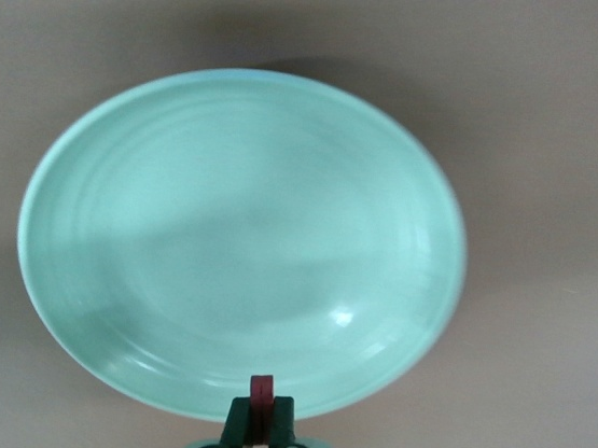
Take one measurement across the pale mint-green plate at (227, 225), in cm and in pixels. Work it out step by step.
Actual size ~ 18.9 cm
Edges: (18, 249), (463, 238)
Size in the image = sqrt((463 - 18)**2 + (249 - 238)**2) = 445 px
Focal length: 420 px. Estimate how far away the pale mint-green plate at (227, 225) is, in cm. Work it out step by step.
Distance = focal length * actual size / size in the image = 420 * 18.9 / 445 = 17.8 cm
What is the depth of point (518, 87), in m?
0.172
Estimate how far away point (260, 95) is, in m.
0.156
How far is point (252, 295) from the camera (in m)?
0.222
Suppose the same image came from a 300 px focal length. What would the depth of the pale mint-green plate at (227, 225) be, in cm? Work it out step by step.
Distance = focal length * actual size / size in the image = 300 * 18.9 / 445 = 12.7 cm
